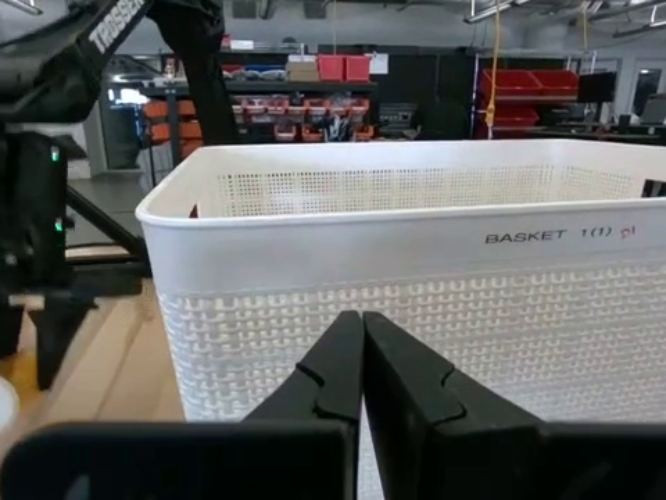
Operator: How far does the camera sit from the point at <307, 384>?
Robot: 2.7 inches
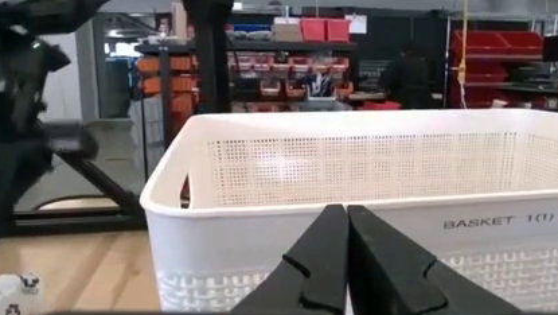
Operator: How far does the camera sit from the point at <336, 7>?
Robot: 174.4 inches
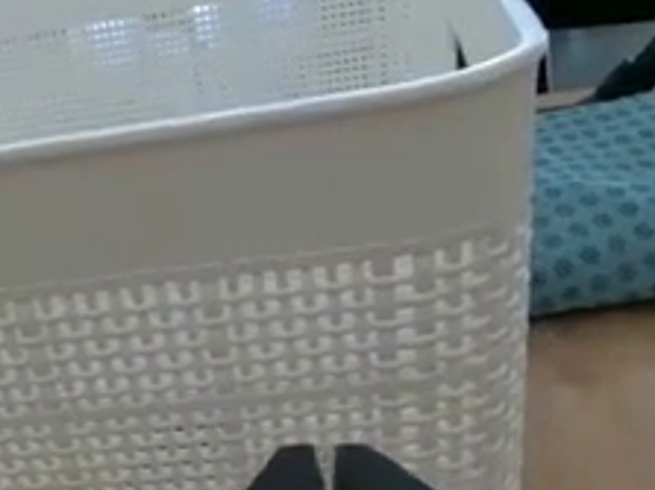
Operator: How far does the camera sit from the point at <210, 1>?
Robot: 16.0 inches
